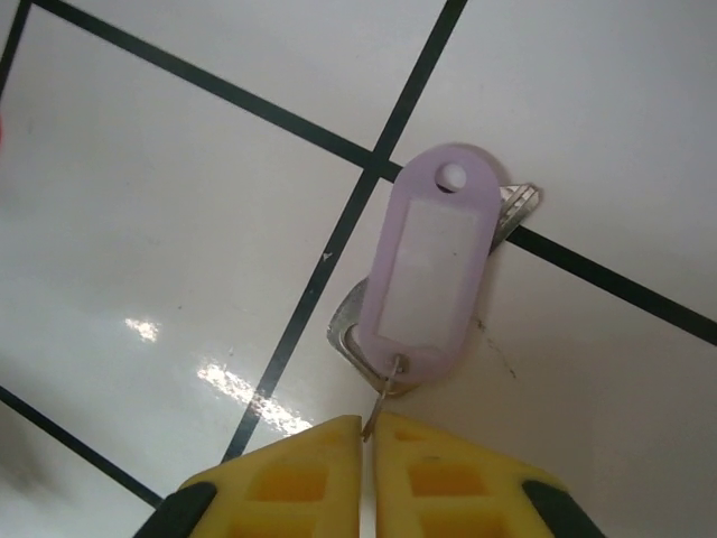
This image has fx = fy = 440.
point (545, 128) camera distance	3.4 in
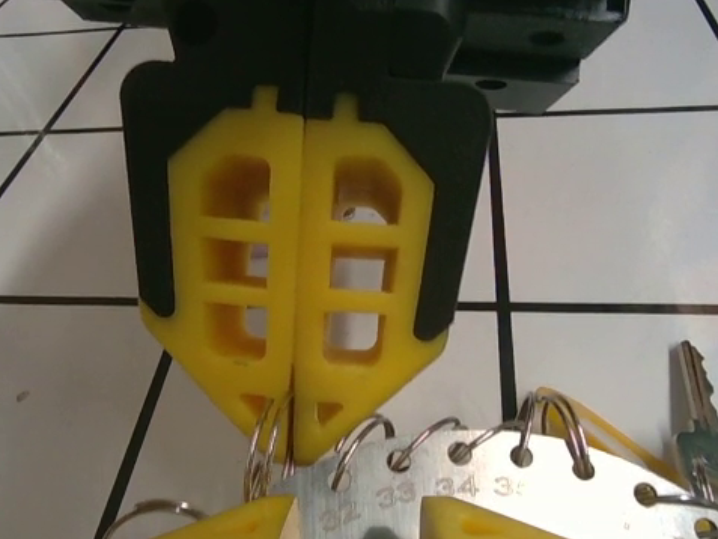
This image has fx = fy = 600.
point (292, 285) camera distance	3.7 in
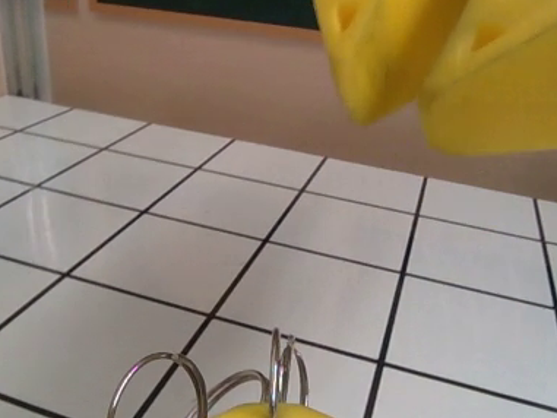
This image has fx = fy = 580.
point (298, 98) camera distance	26.0 in
